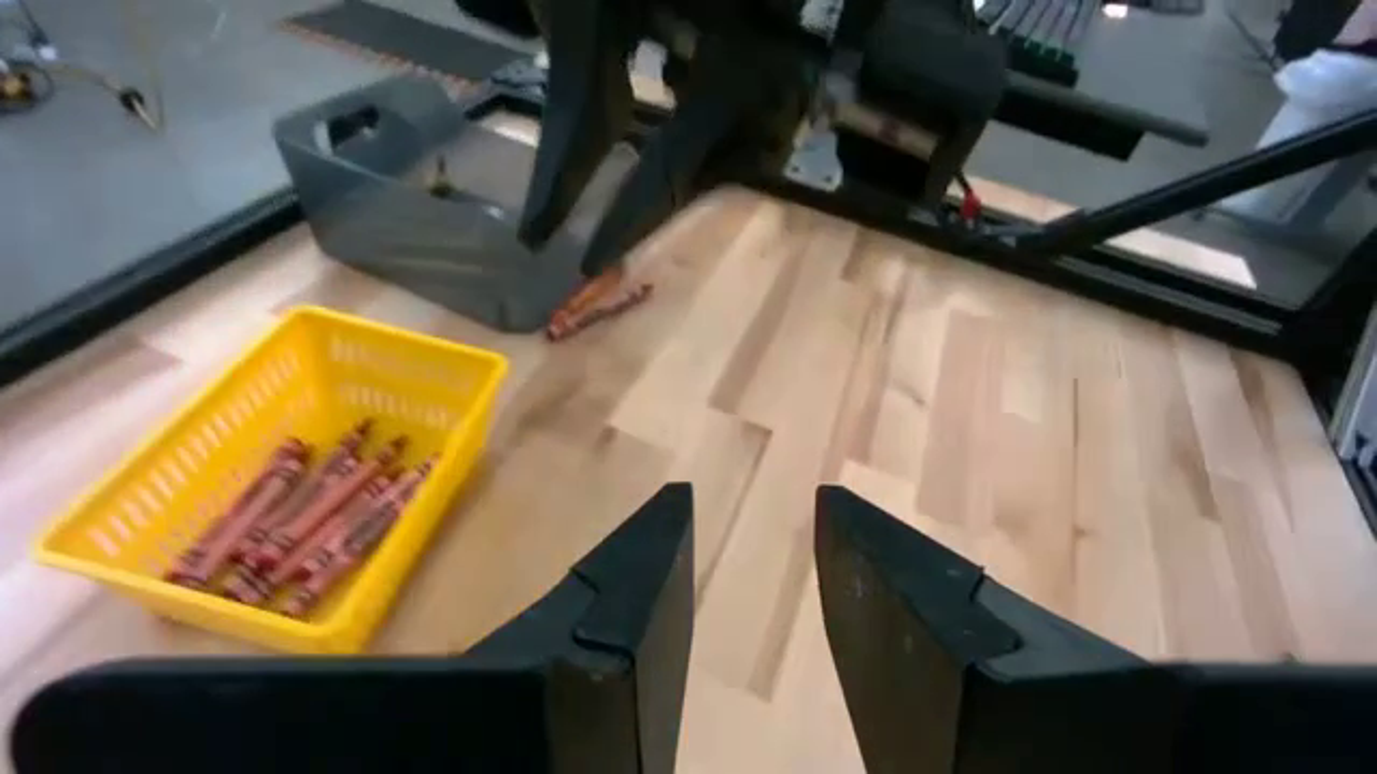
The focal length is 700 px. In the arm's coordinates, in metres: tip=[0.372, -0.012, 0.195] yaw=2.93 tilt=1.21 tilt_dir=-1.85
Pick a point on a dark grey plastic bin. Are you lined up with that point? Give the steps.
Dark grey plastic bin: pixel (420, 196)
Where the gripper would land, going straight down: below the image
Gap right in the image ≈ -0.147 m
Gap up in the image ≈ 0.295 m
Image right, in the arm's axes = (cos(yaw), sin(yaw)) = (cos(2.93), sin(2.93)) = (-0.978, 0.210)
Image up, in the arm's axes = (-sin(yaw), cos(yaw)) = (-0.210, -0.978)
Move = gap right × image right + gap up × image up = -0.147 × (-0.978, 0.210) + 0.295 × (-0.210, -0.978) = (0.082, -0.319) m
Target = tip + move = (0.372, -0.012) + (0.082, -0.319) = (0.454, -0.331) m
Distance to move = √(0.082² + (-0.319)²) = 0.329 m
Lined up (within 0.02 m)? 0.329 ≥ 0.02, so no
